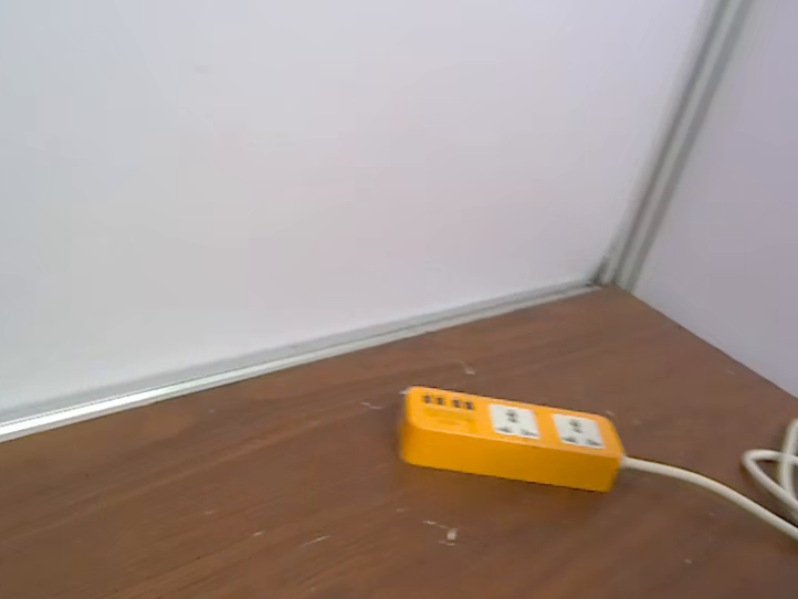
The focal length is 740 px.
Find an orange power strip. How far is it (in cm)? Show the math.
Position in the image: (468, 433)
Edge pixels: (399, 422), (623, 457)
Size in the image = sqrt((623 - 399)^2 + (457 - 422)^2) = 227 px
Physical size ≈ 16.0 cm
Depth = focal length * physical size / size in the image = 740 * 16.0 / 227 = 52.2 cm
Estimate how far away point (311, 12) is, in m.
0.47
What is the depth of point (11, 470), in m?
0.44
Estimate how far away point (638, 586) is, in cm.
47.3
